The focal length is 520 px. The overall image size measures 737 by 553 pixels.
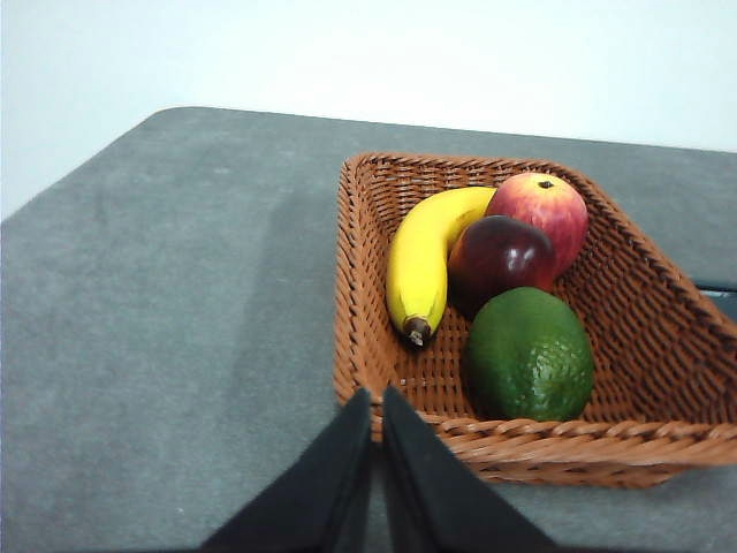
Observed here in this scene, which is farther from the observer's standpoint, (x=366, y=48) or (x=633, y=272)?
(x=366, y=48)

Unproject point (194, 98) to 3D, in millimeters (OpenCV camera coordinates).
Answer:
(-242, -236, 694)

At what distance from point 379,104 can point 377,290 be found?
465mm

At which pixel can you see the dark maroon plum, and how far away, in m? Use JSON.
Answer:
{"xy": [502, 257], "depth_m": 0.297}

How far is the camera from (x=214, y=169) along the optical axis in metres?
0.529

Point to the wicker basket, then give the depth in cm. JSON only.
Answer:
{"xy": [366, 346], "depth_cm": 23.4}

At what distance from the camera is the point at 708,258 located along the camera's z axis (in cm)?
45.3

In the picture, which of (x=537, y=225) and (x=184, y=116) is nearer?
(x=537, y=225)

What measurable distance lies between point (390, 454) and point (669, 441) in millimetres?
143

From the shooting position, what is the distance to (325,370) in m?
0.298

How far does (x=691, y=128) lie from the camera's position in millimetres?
709

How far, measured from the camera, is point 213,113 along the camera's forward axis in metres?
0.690

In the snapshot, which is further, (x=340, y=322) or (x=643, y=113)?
(x=643, y=113)

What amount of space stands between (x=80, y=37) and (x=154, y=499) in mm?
633

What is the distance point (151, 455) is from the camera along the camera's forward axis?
242mm

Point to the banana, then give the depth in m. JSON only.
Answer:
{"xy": [423, 257], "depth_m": 0.312}

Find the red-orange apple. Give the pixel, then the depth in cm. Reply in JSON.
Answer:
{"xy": [539, 206], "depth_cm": 33.7}

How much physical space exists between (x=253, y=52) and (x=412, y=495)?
68.4 centimetres

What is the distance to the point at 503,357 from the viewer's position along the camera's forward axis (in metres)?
0.239

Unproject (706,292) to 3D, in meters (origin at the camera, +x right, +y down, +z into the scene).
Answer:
(0.250, 0.011, 0.398)

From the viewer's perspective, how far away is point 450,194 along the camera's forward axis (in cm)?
39.0
